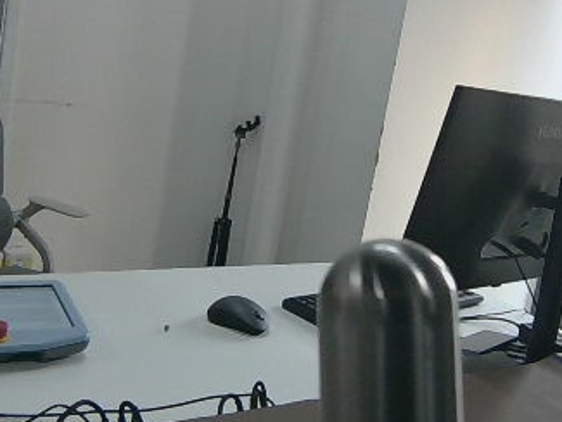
Between the point at 528,163 and the point at 388,6, which is further from where the shot was taken? Return JSON.
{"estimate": "point at 388,6"}
Between the point at 251,326 and the point at 459,116, which is further from where the shot was taken? Return JSON.
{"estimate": "point at 251,326"}
Between the point at 512,381 and the point at 75,296, which is further from where the shot was taken? Return JSON.
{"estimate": "point at 75,296"}
What is the direct line distance between the point at 182,313 and the point at 251,326 (m)? Return JSON.
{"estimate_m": 0.12}
Give me the range from the camera to the point at 182,313. In m, please. Return JSON.
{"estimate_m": 1.35}
